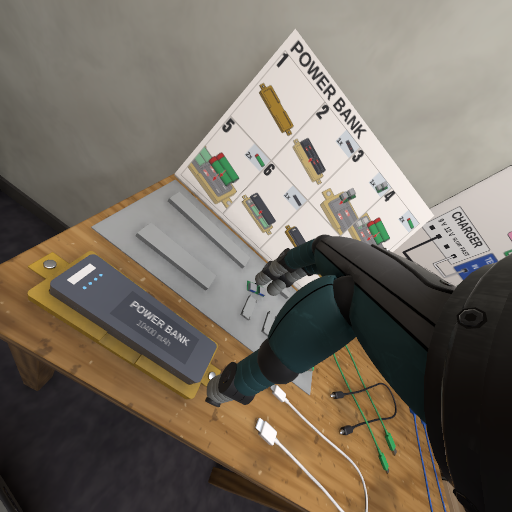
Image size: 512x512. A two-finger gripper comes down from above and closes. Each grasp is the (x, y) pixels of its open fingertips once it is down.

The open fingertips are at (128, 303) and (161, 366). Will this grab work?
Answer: No

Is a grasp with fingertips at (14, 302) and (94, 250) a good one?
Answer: No

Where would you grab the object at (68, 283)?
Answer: [[99, 361], [162, 300]]

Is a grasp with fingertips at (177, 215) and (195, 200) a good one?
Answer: No

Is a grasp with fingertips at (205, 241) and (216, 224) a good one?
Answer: Yes

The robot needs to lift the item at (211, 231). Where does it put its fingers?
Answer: [[200, 243], [220, 222]]

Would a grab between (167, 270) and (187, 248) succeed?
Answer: Yes

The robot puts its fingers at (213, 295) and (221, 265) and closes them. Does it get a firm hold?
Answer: No

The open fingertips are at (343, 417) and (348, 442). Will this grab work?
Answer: Yes

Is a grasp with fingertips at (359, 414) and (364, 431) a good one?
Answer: No

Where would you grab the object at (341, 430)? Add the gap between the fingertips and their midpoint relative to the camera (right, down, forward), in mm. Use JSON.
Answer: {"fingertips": [[348, 417], [353, 437]], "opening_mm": 27, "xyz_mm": [166, 298, 374]}

